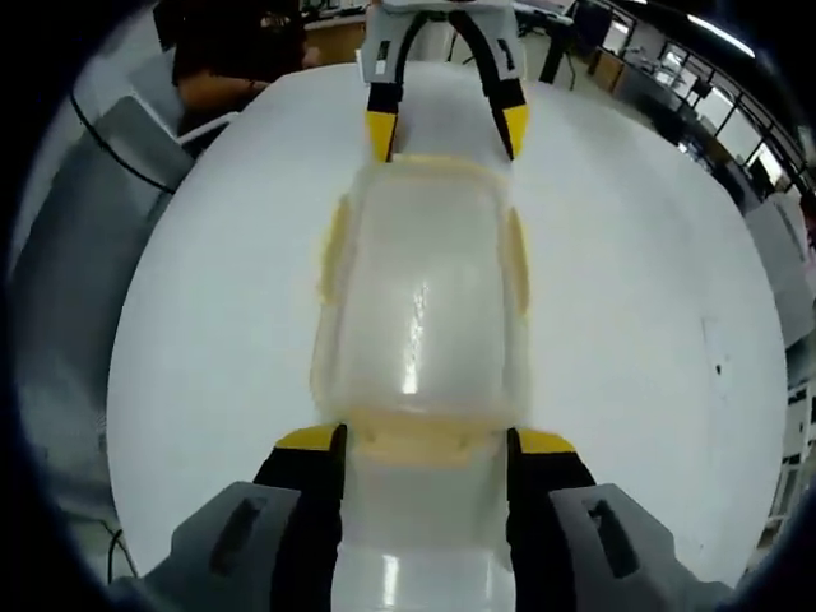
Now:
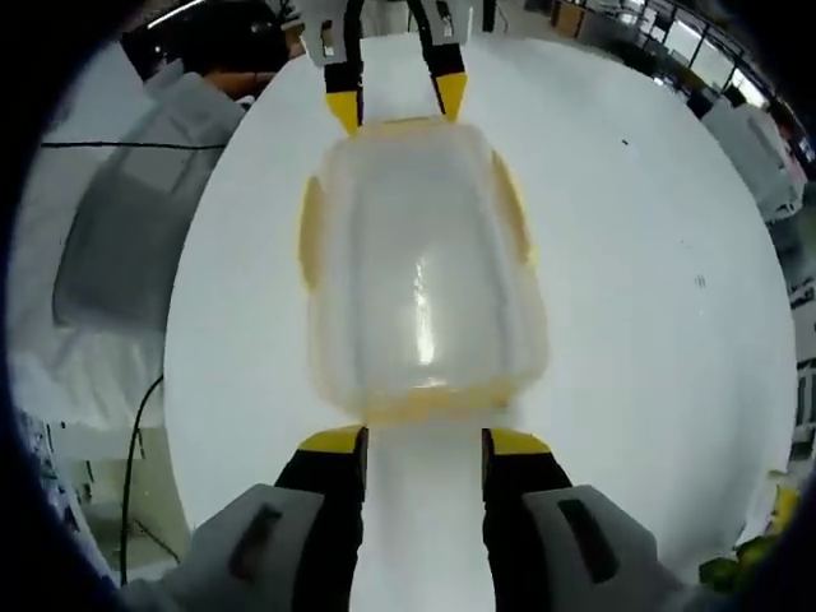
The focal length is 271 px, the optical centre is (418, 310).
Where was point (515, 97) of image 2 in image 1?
[619, 276]
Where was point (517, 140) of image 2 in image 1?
[603, 429]
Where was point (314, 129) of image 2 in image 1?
[241, 289]
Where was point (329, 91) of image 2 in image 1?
moved
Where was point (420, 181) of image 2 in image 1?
[415, 538]
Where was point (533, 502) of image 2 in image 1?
on the gripper
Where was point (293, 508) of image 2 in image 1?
on the gripper
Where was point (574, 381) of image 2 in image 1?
out of view
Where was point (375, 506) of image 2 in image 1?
out of view
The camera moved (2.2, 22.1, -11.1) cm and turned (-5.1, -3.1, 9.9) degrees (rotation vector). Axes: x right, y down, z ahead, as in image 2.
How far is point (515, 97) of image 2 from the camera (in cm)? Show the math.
In image 1: (619, 276)
Lens distortion: too large to triangulate
Depth ≈ 26.2 cm
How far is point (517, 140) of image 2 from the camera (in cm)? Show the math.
In image 1: (603, 429)
Lens distortion: too large to triangulate
Depth ≈ 23.3 cm
